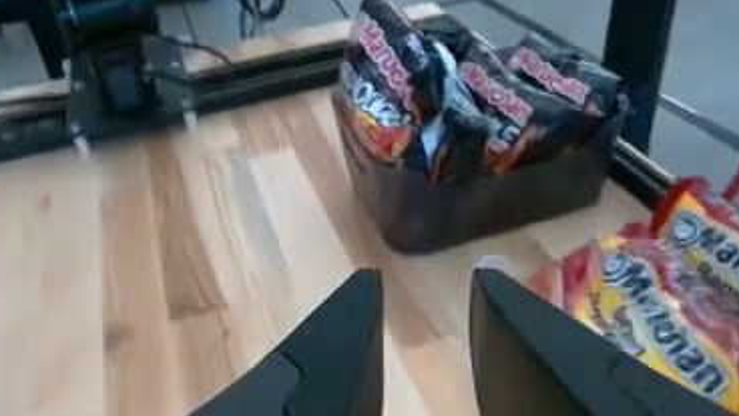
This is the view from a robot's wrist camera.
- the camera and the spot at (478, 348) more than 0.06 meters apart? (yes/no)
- yes
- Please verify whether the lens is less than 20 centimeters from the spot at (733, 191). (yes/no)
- no
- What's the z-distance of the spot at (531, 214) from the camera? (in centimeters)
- 49.4 centimeters
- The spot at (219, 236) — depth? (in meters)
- 0.519 meters
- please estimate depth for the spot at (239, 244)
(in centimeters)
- 50.8 centimeters
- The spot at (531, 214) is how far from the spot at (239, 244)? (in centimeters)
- 22.6 centimeters
